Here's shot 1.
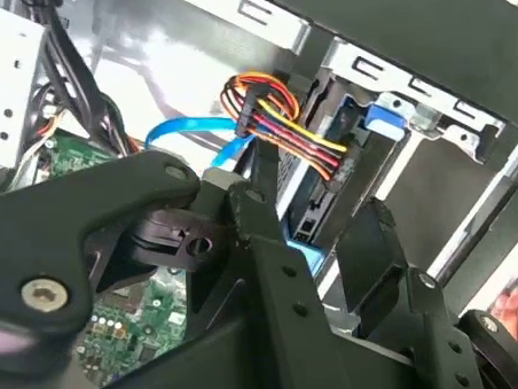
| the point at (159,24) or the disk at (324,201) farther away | the point at (159,24) |
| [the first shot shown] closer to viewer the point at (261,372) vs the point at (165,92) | the point at (261,372) |
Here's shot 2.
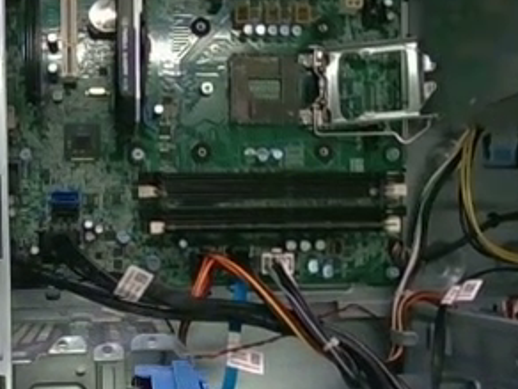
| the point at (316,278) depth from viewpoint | 17.4 inches |
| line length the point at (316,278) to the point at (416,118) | 4.3 inches |
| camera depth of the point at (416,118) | 17.3 inches |
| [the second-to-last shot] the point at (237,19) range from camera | 6.5 inches |
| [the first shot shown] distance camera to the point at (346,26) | 6.5 inches |
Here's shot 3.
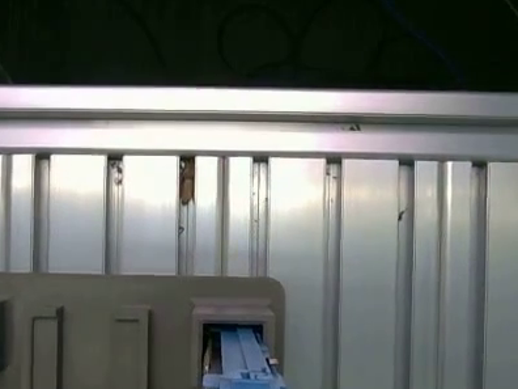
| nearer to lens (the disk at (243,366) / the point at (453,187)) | the disk at (243,366) |
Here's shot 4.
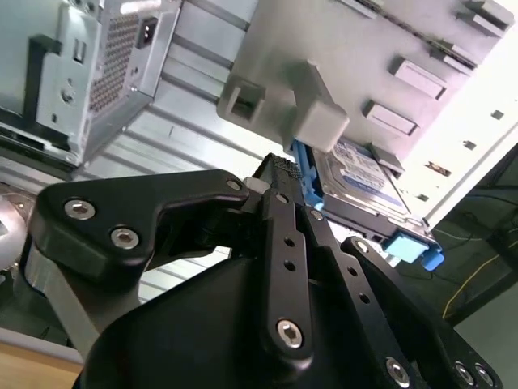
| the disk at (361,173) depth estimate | 11.1 inches |
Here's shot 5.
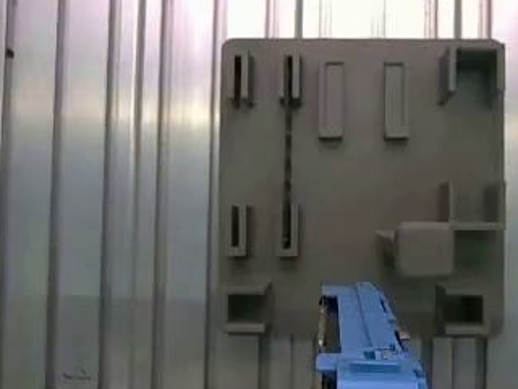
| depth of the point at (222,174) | 18.9 inches |
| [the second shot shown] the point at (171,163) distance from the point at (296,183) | 3.0 inches |
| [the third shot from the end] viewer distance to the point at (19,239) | 10.8 inches |
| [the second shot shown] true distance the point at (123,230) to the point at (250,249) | 3.0 inches |
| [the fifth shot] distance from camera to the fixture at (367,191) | 18.3 inches |
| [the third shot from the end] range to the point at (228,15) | 44.6 inches |
